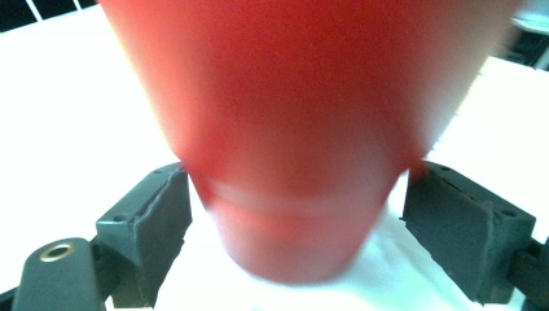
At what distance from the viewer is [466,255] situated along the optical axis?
69 mm

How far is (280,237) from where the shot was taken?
0.236ft

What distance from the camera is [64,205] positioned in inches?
6.35

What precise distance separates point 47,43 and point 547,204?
1.475ft

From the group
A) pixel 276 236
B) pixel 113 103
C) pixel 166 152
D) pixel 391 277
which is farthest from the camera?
pixel 113 103

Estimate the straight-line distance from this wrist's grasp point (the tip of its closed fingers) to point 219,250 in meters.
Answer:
0.056

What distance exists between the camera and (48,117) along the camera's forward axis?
0.708 ft

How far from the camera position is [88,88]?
0.795ft

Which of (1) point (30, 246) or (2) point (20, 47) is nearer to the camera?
(1) point (30, 246)

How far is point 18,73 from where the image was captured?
26.0 cm

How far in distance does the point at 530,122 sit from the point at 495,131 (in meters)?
0.034

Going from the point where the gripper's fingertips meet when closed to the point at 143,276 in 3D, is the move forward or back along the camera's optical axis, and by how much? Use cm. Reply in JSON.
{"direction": "back", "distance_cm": 4.8}

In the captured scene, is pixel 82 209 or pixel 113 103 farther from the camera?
pixel 113 103

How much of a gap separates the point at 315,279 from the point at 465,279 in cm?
5.7

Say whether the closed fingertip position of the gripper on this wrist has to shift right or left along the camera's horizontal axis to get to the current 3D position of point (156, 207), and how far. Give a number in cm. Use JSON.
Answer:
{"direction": "left", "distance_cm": 3.8}

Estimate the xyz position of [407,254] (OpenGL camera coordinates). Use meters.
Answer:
(0.060, -0.045, -0.126)

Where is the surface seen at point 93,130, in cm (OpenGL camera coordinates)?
(-13.2, 1.8, -20.6)

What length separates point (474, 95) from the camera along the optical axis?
239mm

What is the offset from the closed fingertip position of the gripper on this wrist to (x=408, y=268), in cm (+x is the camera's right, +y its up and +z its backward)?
(5.0, -4.3, -0.9)

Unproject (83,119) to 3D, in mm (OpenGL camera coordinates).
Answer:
(-146, 27, -214)

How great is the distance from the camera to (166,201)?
0.076 meters

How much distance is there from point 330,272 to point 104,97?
0.225 meters

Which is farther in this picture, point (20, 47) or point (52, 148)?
point (20, 47)

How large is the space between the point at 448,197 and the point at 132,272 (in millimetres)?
81

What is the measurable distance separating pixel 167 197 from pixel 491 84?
0.291 m

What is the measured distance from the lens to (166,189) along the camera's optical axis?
0.248ft

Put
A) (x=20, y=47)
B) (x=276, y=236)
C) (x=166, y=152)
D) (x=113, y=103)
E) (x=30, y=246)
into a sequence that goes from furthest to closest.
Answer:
1. (x=20, y=47)
2. (x=113, y=103)
3. (x=166, y=152)
4. (x=30, y=246)
5. (x=276, y=236)
